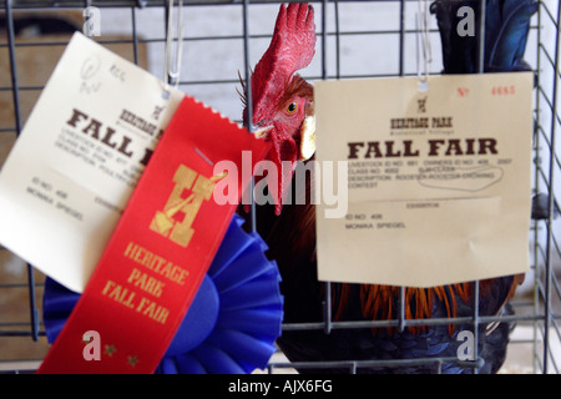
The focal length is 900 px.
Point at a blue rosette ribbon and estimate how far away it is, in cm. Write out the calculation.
Position in the image: (213, 312)
Endpoints: (46, 332), (283, 302)
Apparent span = √((283 - 46)² + (332 - 302)²) = 239 px
Physical span ≈ 12.1 cm
Distance = focal length × physical span / apparent span = 900 × 12.1 / 239 = 45.6 cm
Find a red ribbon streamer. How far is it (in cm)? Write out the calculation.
Position in the image: (157, 251)
Endpoints: (92, 370), (225, 119)
Apparent span = √((225 - 92)² + (370 - 119)²) = 284 px
Physical span ≈ 13.9 cm
Distance = focal length × physical span / apparent span = 900 × 13.9 / 284 = 44.0 cm
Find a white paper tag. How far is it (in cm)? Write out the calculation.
Position in the image: (428, 178)
Endpoints: (328, 278), (530, 74)
Apparent span = √((530 - 328)² + (278 - 74)²) = 287 px
Physical span ≈ 14.5 cm
Distance = focal length × physical span / apparent span = 900 × 14.5 / 287 = 45.5 cm
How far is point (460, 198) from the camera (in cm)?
45.8
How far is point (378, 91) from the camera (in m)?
0.452
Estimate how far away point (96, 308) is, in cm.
43.9
